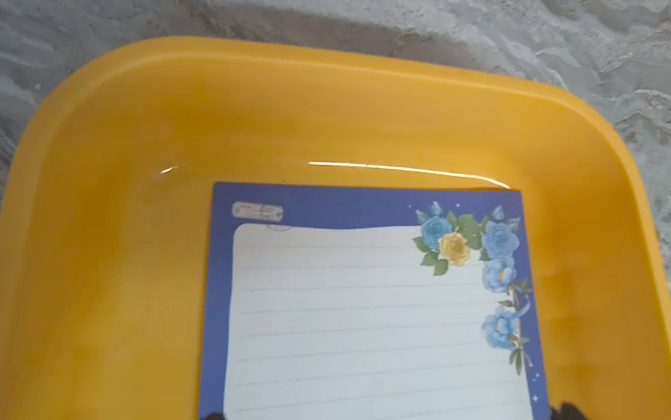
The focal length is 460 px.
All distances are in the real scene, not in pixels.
what is distance between pixel [121, 1] and pixel [423, 148] Somewhere around 16.8 centimeters.
Given pixel [423, 148] and pixel [508, 53], return the one farther from the camera. It's pixel [508, 53].
In this picture, how far from the camera is pixel [380, 214]? That's 23.6 centimeters.
If I'm looking through this camera, how far away is pixel [194, 415]? Somewhere near 20.3 centimeters.
In this photo, does pixel [121, 1] lie less than 17 centimeters from the point the shot was taken from? (Y/N) N
Is pixel [170, 275] nearer than 42 centimeters to the camera or not? (Y/N) Y
Pixel [508, 53] is how far from pixel [194, 415]? Looks like 25.6 centimeters.
If I drew a straight line from pixel [380, 214] to pixel [292, 120], how long would it be? It comes to 6.4 centimeters.
